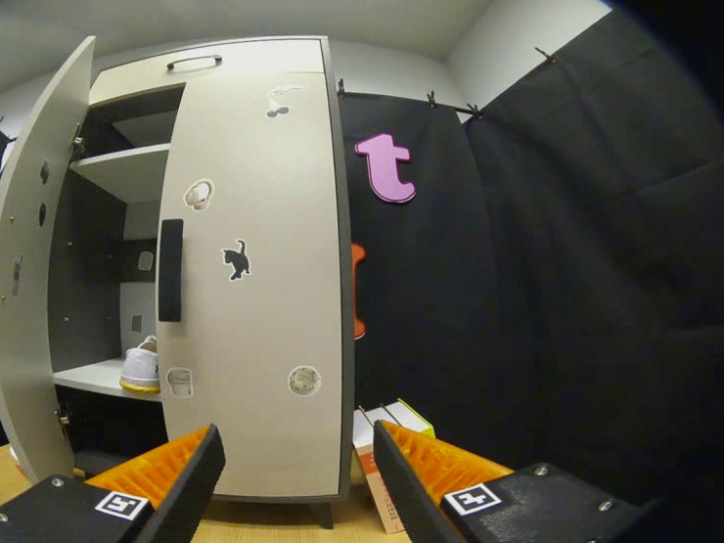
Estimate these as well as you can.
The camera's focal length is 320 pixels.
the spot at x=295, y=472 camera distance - 37.2 cm.
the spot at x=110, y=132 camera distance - 48.3 cm.
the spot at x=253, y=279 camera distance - 39.0 cm.
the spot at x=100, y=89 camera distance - 38.5 cm.
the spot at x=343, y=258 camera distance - 42.2 cm.
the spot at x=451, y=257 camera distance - 100.6 cm.
